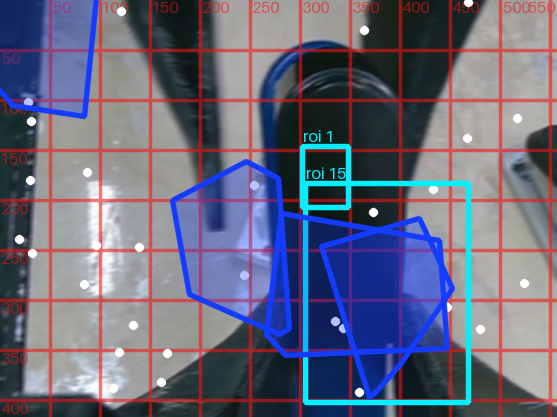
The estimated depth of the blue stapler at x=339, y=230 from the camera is 11.8 cm.
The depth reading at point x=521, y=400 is 7.2 cm.
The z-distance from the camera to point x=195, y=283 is 39.8 cm.
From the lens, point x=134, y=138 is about 43.3 cm away.
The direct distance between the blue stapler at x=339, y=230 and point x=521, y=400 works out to 5.5 cm.
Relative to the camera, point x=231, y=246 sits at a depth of 40.9 cm.
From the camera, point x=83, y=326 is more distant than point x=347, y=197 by 26.8 cm.
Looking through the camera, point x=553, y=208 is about 40.7 cm away.
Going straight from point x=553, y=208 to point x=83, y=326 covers 34.7 cm.
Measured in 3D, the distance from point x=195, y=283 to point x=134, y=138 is 11.9 cm.
